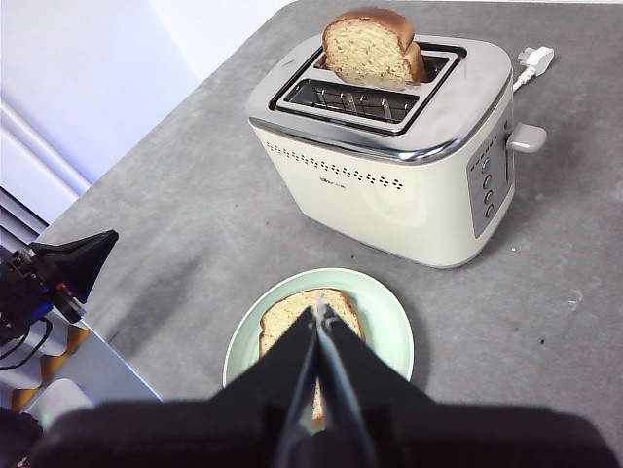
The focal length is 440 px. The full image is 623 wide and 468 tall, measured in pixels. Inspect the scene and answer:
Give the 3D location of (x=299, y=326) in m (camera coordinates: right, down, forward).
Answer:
(-0.005, 0.024, 0.113)

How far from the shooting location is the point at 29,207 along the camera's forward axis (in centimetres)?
136.3

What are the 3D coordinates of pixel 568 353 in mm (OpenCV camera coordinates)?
(218, 106, 387)

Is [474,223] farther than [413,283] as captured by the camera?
No

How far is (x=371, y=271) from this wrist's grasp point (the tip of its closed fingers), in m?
0.378

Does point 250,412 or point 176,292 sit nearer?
point 250,412

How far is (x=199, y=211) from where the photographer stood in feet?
2.230

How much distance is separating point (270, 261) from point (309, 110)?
0.222m

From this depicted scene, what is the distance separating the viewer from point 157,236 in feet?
2.219

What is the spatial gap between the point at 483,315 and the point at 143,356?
402 mm

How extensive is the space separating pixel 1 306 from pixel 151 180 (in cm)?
36.9

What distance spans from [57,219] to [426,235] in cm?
68.9

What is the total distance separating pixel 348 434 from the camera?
86 mm

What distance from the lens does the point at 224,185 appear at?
2.284 ft

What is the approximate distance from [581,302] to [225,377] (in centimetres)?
36.2

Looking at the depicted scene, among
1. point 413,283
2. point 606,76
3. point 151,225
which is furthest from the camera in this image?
point 151,225

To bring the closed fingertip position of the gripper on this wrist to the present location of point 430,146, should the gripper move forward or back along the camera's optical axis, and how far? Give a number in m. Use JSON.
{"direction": "forward", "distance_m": 0.204}

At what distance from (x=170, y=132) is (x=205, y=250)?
13.51 inches

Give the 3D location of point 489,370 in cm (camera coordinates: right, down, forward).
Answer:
(15.4, 12.4, 40.1)

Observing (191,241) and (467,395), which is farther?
(191,241)

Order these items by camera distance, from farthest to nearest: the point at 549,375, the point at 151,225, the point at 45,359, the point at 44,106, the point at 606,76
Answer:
the point at 45,359, the point at 44,106, the point at 151,225, the point at 606,76, the point at 549,375

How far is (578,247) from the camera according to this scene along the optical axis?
17.33 inches

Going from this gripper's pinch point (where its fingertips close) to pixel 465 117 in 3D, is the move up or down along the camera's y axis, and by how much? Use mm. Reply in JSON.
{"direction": "up", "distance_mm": 116}

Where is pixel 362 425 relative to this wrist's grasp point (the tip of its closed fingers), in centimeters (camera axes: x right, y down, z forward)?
(0.7, 0.6, -6.0)

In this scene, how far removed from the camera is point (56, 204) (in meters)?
1.416

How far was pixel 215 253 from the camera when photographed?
0.613m

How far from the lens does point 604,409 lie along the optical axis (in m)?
0.353
